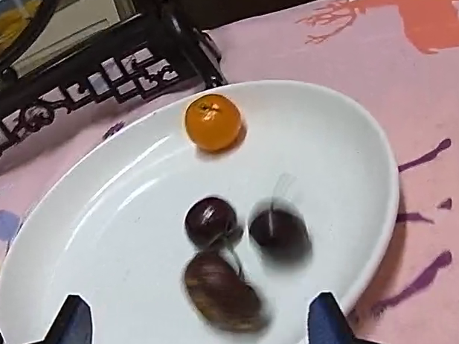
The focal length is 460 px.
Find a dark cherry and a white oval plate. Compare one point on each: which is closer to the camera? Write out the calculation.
Dark cherry: at (210, 220), depth ≈ 24.8 cm
White oval plate: at (103, 237), depth ≈ 31.6 cm
Depths: 24.8 < 31.6
Closer to the camera: dark cherry
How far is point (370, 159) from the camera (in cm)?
23.3
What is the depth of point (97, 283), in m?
0.28
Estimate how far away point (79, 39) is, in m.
1.21
